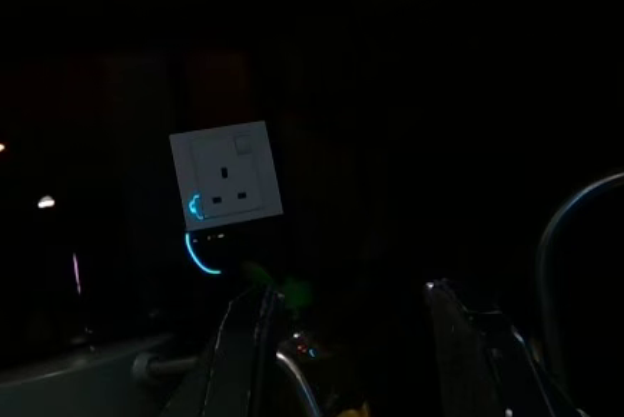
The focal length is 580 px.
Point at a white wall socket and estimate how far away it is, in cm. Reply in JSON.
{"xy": [225, 164], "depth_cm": 49.8}
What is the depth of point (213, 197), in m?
0.49
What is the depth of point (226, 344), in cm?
8.4
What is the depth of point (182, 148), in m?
0.49
